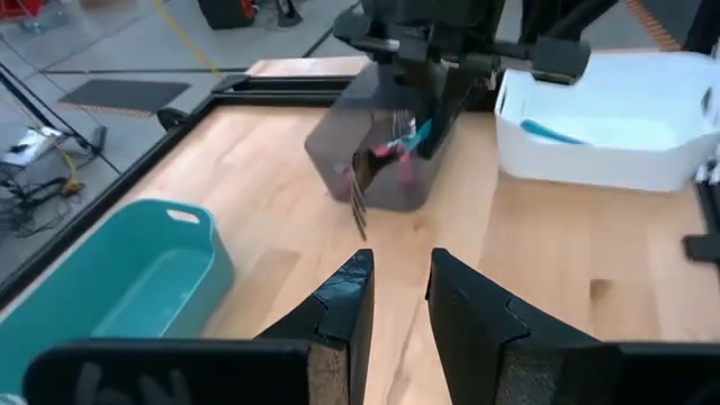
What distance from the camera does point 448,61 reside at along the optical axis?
0.272 meters

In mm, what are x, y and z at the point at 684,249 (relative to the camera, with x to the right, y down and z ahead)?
(286, 38, 320)

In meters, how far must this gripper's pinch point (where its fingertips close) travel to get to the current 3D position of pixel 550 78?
0.218

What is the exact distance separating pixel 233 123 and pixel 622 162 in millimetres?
579

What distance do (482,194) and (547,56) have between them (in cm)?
19.4

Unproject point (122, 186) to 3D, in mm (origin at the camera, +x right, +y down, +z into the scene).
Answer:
(-374, -31, 562)

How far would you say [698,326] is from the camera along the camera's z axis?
27.5 cm

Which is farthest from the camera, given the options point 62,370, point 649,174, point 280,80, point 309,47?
point 309,47

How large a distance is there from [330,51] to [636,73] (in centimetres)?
278.1

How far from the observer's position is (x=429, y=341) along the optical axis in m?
0.310

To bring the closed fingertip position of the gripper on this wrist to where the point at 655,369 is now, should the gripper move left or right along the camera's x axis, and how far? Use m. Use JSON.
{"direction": "right", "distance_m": 0.018}

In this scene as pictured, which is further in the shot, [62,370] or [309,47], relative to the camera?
[309,47]

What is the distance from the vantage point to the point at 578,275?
32.4 cm

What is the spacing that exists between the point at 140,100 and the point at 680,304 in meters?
3.580

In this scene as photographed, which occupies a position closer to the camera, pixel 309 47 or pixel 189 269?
pixel 189 269

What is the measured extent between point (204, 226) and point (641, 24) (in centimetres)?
281.3

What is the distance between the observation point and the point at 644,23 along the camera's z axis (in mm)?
2185

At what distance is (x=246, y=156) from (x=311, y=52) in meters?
2.702

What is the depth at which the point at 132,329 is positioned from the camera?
0.378 meters

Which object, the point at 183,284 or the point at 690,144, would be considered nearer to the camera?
the point at 690,144

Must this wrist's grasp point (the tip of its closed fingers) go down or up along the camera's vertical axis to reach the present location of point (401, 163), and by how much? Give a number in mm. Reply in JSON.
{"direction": "up", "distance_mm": 61}

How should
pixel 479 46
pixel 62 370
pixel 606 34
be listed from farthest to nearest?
pixel 606 34 → pixel 479 46 → pixel 62 370

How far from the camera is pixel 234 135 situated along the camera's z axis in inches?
24.35

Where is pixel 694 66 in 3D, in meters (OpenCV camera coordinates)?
(0.340, -0.142, 0.370)

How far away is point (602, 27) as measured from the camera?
2248mm

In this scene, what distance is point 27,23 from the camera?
14.846 ft

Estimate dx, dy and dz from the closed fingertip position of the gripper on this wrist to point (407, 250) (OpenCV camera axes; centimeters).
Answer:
(3.7, 2.7, 27.3)
